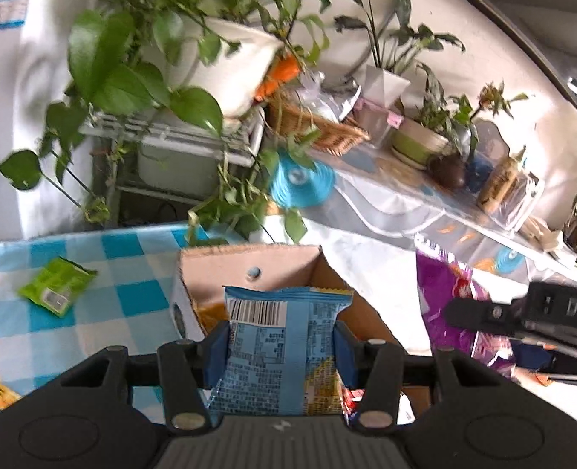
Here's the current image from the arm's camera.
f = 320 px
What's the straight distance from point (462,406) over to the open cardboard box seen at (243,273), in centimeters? 31.1
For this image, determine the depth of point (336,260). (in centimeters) 59.8
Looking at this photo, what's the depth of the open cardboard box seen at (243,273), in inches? 13.9
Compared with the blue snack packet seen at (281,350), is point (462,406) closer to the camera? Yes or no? yes
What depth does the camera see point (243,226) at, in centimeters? 47.3
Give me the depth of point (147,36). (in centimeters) 26.7
